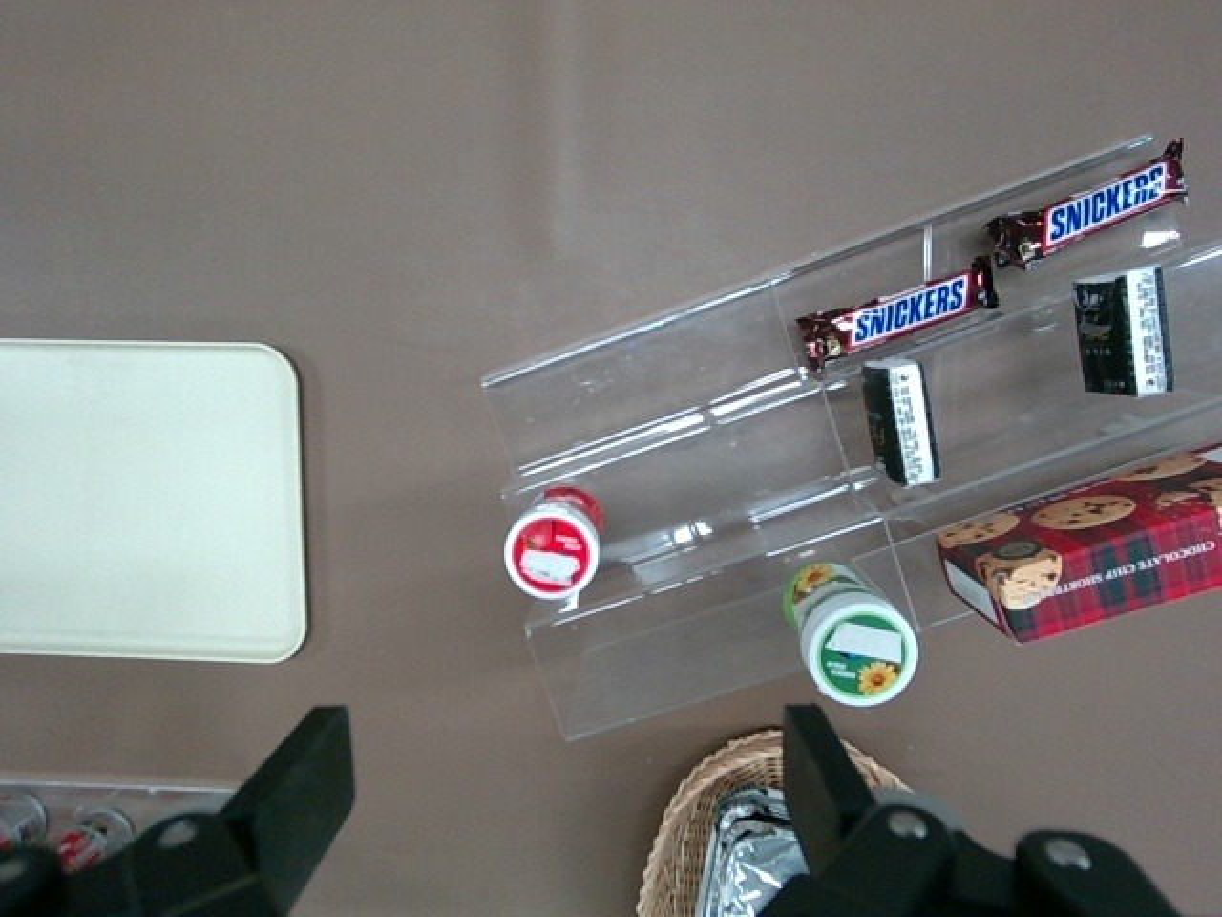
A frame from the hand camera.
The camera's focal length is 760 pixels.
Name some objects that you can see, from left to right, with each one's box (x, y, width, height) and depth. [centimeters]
1. clear plastic organizer: [483, 136, 739, 601]; 56.4 cm
2. white tub with red lid: [504, 487, 99, 113]; 42.2 cm
3. wicker basket: [636, 730, 273, 187]; 57.4 cm
4. silver foil packet: [695, 787, 113, 130]; 52.1 cm
5. white tub with green lid: [785, 564, 133, 143]; 34.7 cm
6. chocolate bar: [796, 256, 203, 115]; 48.3 cm
7. chocolate bar: [863, 357, 76, 130]; 42.8 cm

